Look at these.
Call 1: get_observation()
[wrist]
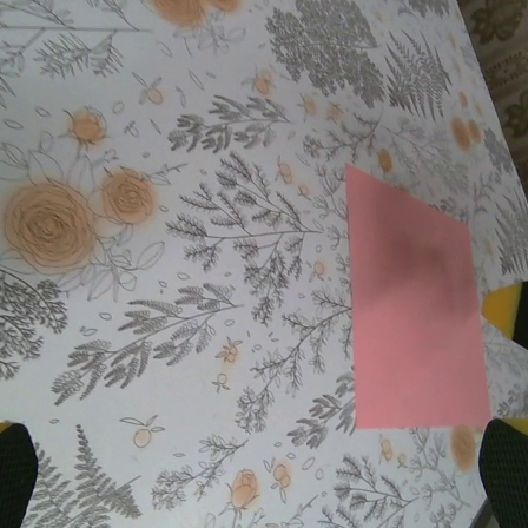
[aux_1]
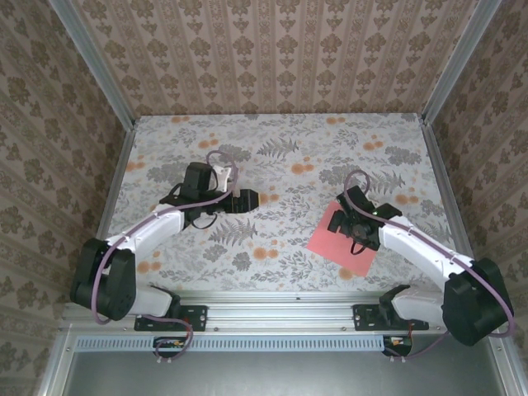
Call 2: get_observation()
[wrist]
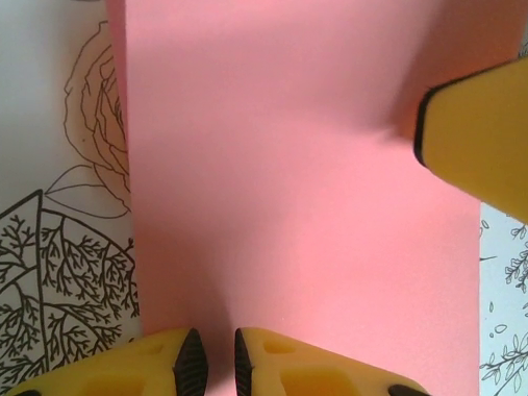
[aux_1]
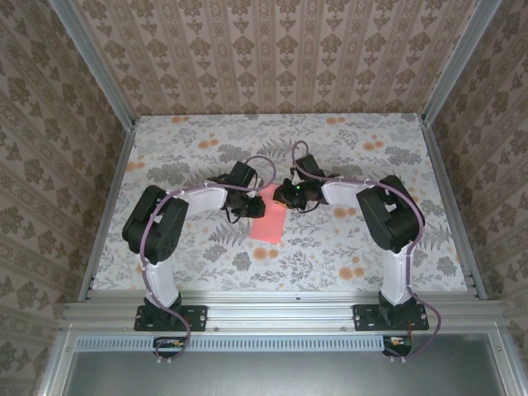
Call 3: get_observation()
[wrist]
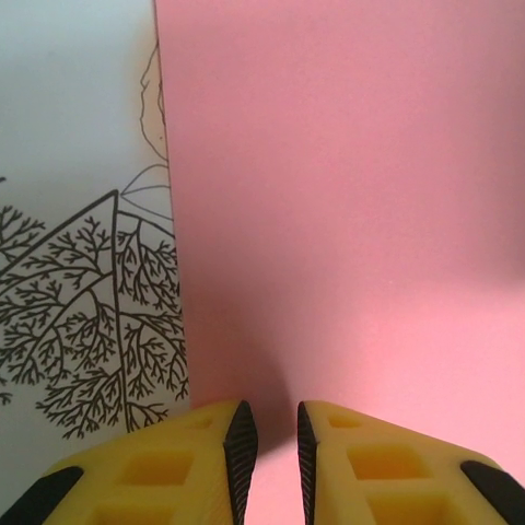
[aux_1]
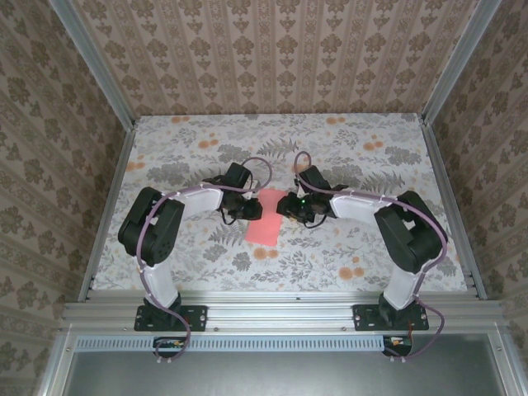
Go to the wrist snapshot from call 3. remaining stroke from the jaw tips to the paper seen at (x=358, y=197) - 2 centimetres
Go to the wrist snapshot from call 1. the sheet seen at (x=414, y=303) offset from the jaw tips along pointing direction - 26 centimetres
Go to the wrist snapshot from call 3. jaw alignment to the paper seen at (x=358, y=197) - 2 centimetres to the right / 4 centimetres up
